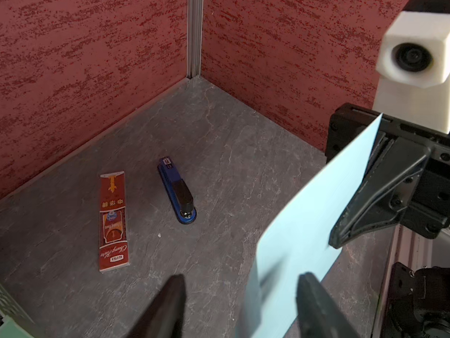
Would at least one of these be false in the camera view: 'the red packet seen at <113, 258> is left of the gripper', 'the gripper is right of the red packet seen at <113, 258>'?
No
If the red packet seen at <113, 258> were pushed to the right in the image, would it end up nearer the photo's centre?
Yes
